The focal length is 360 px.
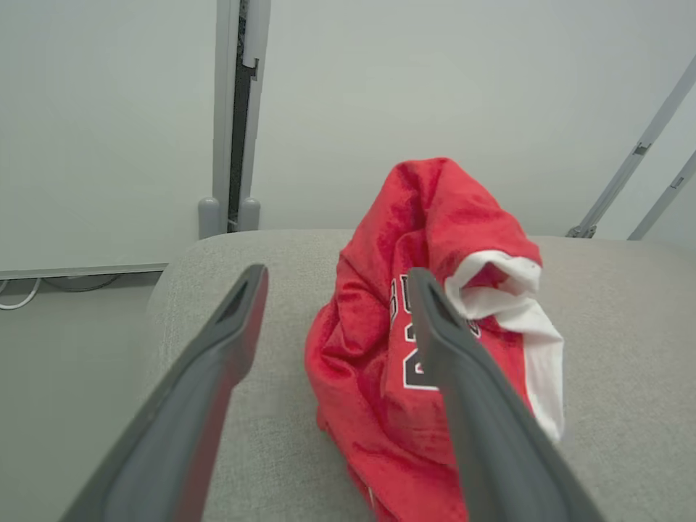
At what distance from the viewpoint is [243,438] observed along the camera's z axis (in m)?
0.239

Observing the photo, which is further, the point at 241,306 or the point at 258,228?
the point at 258,228

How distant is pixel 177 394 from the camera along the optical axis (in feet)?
0.214

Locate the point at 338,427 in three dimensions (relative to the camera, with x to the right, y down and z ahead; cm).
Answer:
(-0.5, 8.5, 18.1)

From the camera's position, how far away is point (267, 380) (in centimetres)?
27.4

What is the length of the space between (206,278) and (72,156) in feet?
1.332

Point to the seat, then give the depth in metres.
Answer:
(677, 362), 0.399 metres

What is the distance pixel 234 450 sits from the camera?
0.233 meters

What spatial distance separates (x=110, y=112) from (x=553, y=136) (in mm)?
946

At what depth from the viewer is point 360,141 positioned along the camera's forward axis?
719 millimetres

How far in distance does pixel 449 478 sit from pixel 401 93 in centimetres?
66.4

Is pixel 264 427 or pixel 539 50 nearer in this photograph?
pixel 264 427

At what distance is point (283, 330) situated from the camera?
314 millimetres

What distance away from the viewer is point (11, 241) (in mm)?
602

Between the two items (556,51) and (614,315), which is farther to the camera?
(556,51)

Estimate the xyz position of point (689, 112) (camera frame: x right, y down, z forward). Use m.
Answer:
(0.904, -0.392, 0.903)

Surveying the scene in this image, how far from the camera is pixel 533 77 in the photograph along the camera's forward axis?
745mm

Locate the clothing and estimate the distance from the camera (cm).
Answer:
[370, 341], 19.6 cm

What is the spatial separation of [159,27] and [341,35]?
0.918ft
